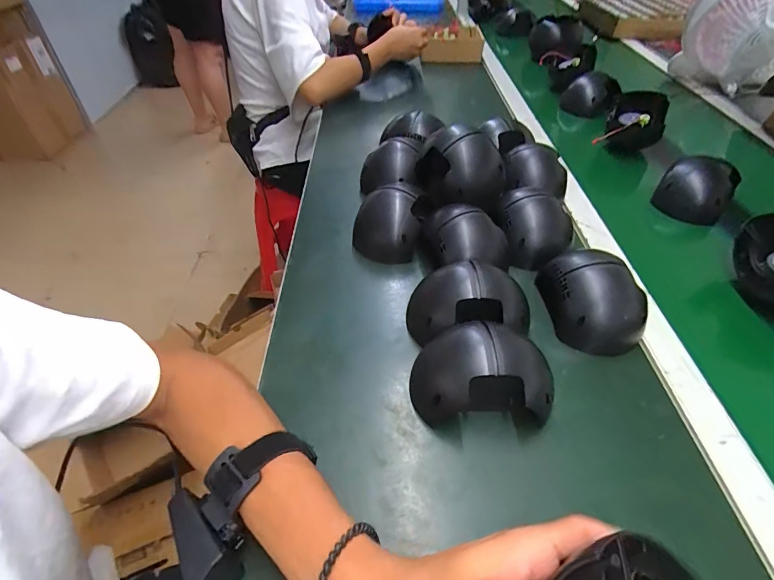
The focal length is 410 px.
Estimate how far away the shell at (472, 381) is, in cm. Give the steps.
Endpoints: (408, 381), (554, 381)
Actual size: about 13.3 cm
Apparent size = 554 - 408 = 146 px
Depth = focal length * actual size / apparent size = 410 * 13.3 / 146 = 37.3 cm
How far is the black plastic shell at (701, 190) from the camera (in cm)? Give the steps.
Endpoints: (713, 156), (680, 221)
Actual size: about 10.7 cm
Apparent size = sqrt((713 - 680)^2 + (221 - 156)^2) = 73 px
Depth = focal length * actual size / apparent size = 410 * 10.7 / 73 = 60.1 cm
